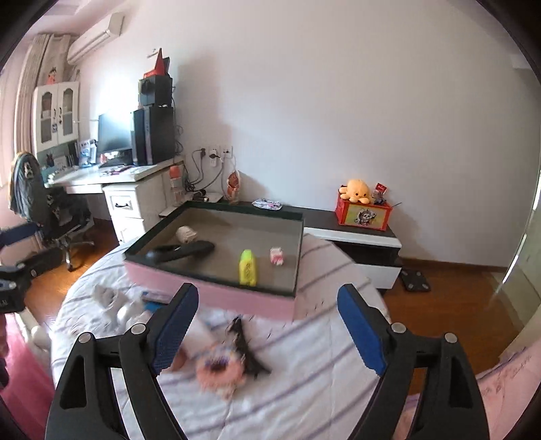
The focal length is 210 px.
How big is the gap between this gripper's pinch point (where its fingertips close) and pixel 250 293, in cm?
13.5

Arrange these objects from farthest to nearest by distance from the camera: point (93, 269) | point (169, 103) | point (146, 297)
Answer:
point (169, 103) > point (93, 269) > point (146, 297)

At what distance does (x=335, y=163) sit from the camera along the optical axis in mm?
1261

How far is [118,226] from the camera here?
109.3cm

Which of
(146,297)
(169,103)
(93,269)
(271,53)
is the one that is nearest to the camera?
(146,297)

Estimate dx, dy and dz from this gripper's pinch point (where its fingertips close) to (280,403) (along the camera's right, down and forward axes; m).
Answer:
(0.014, 0.145, 0.036)

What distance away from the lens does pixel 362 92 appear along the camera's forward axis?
100.3cm

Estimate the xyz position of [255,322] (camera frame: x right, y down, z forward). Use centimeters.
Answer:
(-1.5, 12.3, 26.6)

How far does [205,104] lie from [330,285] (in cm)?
139.5

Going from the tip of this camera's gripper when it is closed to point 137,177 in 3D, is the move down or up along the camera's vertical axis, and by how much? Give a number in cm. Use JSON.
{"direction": "up", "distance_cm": 32.8}

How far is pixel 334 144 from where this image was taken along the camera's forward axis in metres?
1.202

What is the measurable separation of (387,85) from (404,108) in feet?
0.625

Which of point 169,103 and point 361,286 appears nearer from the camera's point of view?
point 361,286

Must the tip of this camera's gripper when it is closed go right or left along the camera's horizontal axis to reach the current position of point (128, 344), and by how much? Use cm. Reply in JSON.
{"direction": "left", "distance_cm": 5.2}

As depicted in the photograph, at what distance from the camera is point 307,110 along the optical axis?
1133 millimetres

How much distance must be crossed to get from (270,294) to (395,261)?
117.7cm

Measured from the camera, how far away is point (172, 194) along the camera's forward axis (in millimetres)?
1219

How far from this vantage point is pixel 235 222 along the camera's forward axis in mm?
482

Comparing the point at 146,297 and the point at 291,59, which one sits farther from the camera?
the point at 291,59

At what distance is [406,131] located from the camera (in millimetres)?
1048

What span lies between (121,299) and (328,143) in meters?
1.325

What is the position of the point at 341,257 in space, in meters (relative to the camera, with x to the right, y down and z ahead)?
(0.153, 0.051, 0.403)

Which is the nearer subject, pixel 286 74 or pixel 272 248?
pixel 272 248

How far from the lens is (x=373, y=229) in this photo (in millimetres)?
1190

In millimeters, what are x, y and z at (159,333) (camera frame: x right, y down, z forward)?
(-41, 39, 65)

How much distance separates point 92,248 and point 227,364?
2.094 metres

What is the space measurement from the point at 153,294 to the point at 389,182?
1.477 meters
